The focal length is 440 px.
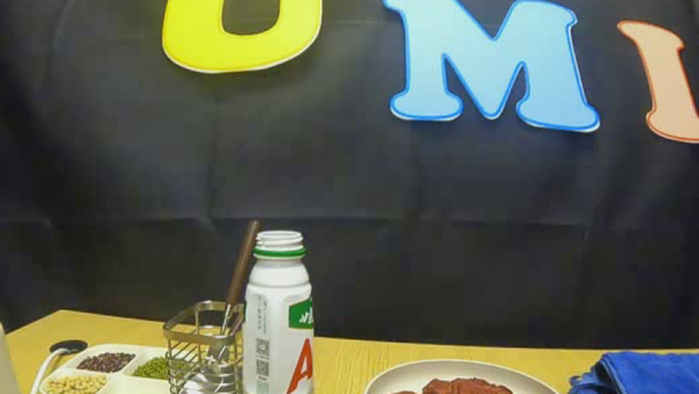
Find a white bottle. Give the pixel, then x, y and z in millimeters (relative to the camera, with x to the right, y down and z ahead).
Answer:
[279,352], at (-53, 134, 312)

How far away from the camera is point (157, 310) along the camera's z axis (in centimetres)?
66.6

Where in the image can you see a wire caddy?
[206, 366]

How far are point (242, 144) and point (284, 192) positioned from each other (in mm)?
112

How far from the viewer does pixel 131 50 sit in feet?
2.29

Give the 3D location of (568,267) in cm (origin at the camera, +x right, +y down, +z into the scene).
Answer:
(36.7, 11.2, 66.9)

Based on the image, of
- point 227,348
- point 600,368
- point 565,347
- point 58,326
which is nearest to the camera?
point 227,348

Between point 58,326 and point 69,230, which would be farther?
point 69,230

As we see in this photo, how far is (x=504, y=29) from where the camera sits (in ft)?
2.30

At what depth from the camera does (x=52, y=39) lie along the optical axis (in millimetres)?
687

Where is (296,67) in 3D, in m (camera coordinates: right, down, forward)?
(-0.079, -0.249, 0.700)

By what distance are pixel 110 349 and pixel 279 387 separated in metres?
0.31

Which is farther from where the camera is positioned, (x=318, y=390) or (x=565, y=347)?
(x=565, y=347)

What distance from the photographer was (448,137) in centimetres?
68.8

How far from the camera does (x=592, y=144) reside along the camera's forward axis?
68.2 cm

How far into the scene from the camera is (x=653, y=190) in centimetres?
67.5

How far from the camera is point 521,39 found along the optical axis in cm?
70.1

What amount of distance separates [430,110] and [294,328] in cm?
49.5

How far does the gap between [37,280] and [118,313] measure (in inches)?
7.66
